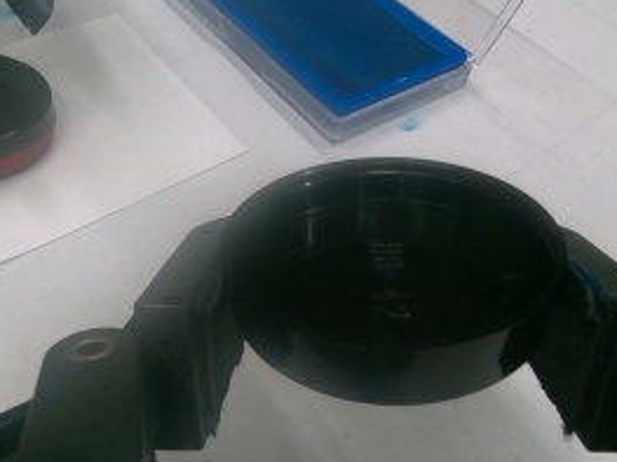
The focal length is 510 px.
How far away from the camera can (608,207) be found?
8.25 inches

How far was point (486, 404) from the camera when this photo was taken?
0.149m

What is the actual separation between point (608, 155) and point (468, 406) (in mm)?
154

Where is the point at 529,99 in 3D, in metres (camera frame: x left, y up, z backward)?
(-0.111, 0.066, -0.250)

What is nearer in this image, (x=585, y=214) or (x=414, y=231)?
(x=414, y=231)

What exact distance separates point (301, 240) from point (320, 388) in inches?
1.56

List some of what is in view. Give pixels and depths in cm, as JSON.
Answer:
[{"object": "paper", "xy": [76, 160], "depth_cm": 18.8}, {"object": "black round cap", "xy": [388, 277], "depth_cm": 10.1}]

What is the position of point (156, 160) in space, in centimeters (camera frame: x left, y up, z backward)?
(5.6, 2.6, -19.3)

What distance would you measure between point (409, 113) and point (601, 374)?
175 mm

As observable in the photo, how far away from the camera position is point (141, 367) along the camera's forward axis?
0.067m

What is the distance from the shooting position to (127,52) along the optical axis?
0.756 feet

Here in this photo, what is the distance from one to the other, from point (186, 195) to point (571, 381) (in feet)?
0.462

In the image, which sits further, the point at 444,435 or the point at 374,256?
the point at 444,435

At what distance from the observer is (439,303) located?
0.095 metres

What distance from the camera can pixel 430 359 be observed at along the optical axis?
0.236ft

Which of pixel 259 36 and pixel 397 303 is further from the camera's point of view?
pixel 259 36

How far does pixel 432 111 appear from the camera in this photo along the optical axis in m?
0.233

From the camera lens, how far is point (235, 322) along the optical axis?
3.42 inches
